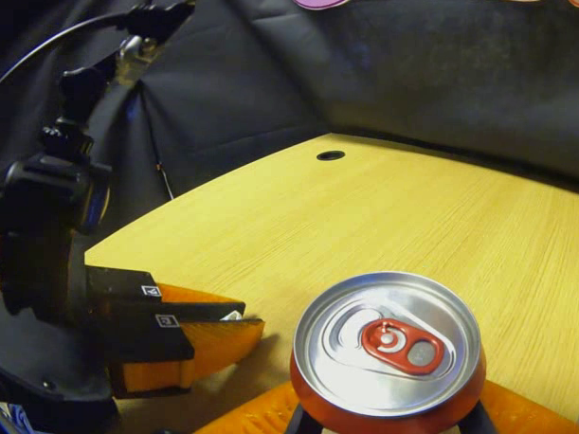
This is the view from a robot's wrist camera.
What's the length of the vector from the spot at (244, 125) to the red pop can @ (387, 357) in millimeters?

664 mm

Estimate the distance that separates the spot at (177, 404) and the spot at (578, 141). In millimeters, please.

572 mm

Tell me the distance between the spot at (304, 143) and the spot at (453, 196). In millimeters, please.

374 mm

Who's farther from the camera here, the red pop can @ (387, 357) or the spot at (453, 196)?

The spot at (453, 196)

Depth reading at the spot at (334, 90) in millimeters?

527 mm

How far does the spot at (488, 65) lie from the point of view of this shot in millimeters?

307 mm

